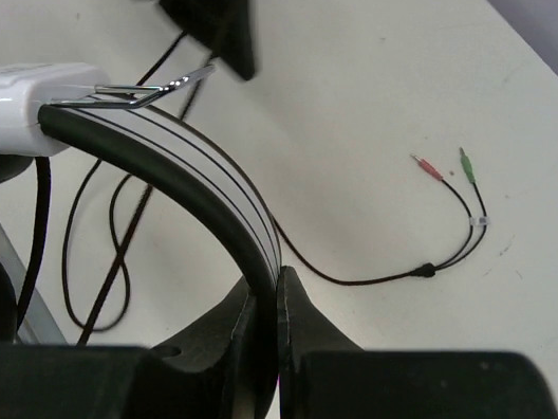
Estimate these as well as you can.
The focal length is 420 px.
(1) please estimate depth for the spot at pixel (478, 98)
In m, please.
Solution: 0.547 m.
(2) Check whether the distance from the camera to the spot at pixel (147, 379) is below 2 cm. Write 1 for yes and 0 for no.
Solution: 0
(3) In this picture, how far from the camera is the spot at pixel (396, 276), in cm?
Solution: 47.2 cm.
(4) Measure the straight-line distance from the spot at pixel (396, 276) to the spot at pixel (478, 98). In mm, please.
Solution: 269 mm.
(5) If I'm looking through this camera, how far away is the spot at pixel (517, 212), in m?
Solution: 0.501 m.
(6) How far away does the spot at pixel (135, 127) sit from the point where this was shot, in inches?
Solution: 4.0 in.
